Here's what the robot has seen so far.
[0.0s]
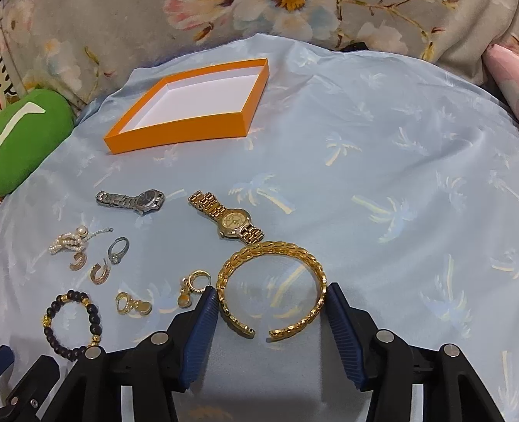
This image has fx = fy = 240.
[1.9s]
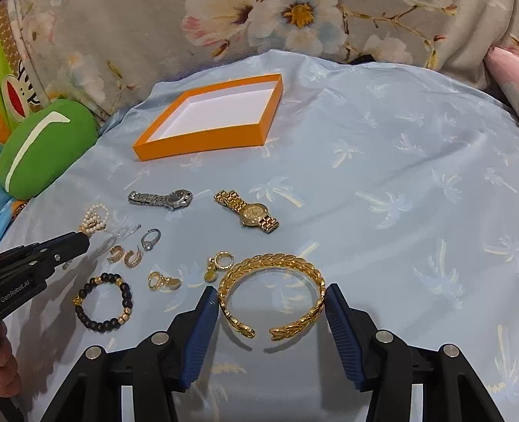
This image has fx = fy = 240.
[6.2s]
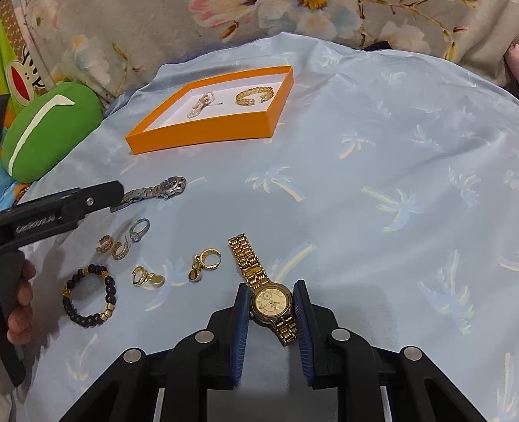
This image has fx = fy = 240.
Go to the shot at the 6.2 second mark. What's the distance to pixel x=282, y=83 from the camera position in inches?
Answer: 11.4 inches.
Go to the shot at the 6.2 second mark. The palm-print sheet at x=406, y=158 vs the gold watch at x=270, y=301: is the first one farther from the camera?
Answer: Yes.
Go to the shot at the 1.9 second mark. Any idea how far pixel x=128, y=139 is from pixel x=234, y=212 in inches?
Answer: 14.8 inches.
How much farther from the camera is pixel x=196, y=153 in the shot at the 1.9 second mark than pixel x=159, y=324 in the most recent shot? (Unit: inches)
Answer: 7.3 inches.
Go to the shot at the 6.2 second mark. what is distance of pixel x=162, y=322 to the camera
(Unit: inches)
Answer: 4.9 inches.
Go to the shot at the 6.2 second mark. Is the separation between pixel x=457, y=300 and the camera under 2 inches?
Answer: No.
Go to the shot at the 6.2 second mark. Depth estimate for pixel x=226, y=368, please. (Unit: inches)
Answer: 2.5 inches.
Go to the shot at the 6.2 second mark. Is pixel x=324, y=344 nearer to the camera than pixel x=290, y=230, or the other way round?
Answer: Pixel x=324, y=344.
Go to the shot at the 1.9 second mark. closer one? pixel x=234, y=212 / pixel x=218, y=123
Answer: Pixel x=234, y=212.
